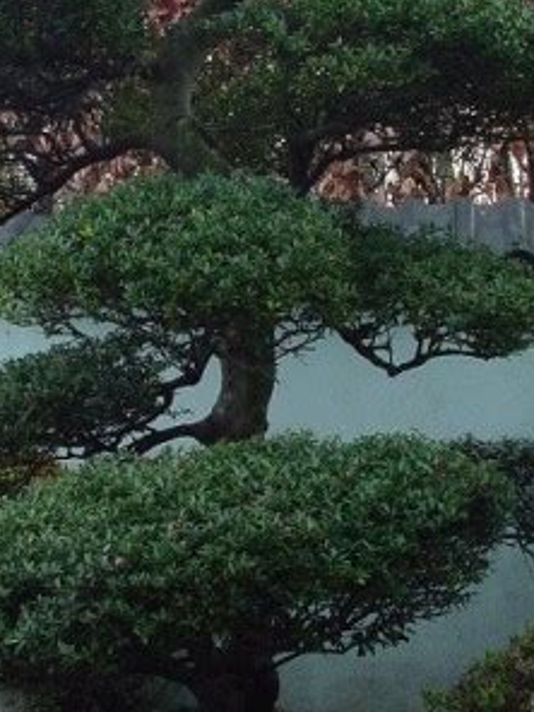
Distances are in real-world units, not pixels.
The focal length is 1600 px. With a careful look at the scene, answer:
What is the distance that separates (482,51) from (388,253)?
25.4 inches

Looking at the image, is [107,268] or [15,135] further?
[15,135]

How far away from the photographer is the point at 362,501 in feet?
12.0

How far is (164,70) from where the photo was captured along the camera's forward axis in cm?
496

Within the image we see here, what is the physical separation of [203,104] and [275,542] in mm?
2071

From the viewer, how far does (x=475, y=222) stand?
268 inches

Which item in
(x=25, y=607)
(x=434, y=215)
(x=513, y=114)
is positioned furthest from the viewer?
(x=434, y=215)

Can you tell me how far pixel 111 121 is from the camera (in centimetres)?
497

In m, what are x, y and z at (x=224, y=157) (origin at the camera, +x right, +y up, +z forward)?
(-0.13, 0.64, 5.14)

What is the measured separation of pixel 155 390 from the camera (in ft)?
15.6

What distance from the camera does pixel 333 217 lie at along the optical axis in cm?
463

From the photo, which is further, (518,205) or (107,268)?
(518,205)

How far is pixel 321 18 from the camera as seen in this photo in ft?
15.4

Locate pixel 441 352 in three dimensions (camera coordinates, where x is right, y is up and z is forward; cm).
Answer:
(50, 1, 461)

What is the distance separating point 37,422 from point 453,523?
1.35m

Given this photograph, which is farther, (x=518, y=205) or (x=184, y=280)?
(x=518, y=205)

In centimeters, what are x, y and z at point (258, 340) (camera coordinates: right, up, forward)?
(-2, 4, 432)

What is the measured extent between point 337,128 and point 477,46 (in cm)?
50

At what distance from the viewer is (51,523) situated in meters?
3.63

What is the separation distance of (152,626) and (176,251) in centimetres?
98

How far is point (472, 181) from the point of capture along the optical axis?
27.4 ft

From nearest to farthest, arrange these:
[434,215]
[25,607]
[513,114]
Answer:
[25,607] → [513,114] → [434,215]

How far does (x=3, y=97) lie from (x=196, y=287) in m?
1.19
